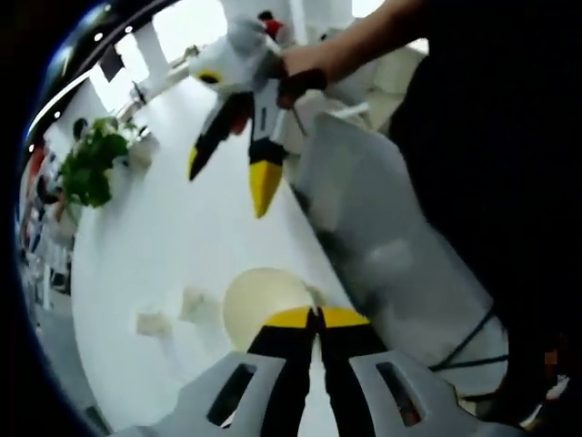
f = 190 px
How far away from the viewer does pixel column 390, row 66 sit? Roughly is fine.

about 1.21 m

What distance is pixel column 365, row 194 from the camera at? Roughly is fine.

about 0.25 m

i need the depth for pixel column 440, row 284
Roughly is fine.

about 0.17 m

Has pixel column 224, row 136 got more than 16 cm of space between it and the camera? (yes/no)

yes

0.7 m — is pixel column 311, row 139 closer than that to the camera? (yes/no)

yes

